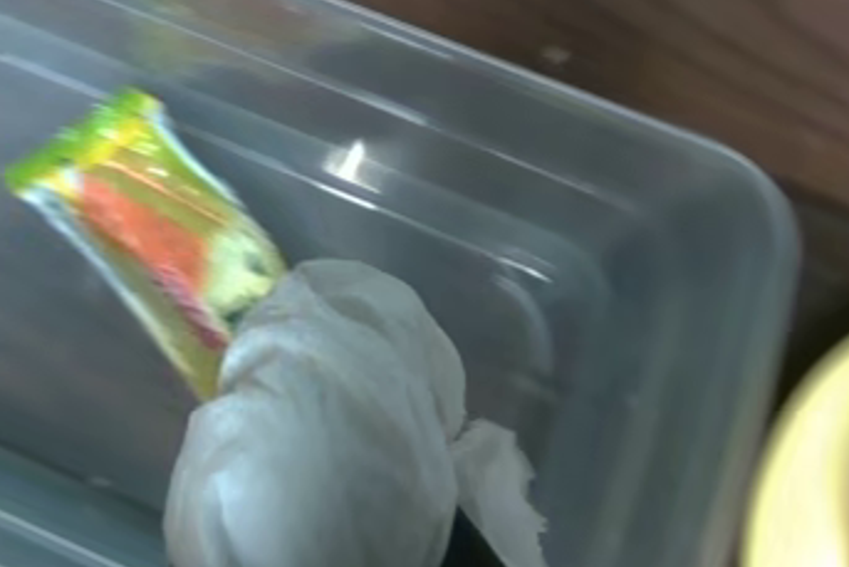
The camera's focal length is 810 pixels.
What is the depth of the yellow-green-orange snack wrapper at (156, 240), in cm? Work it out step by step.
Physical size ≈ 4.5 cm
Opposite edges: (110, 282), (219, 184)
Size in the image = √((219 - 110)² + (282 - 184)²) = 147 px
Depth = focal length × physical size / size in the image = 810 × 4.5 / 147 = 24.8 cm
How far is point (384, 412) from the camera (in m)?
0.08
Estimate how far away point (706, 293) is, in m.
0.18
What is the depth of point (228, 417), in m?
0.08
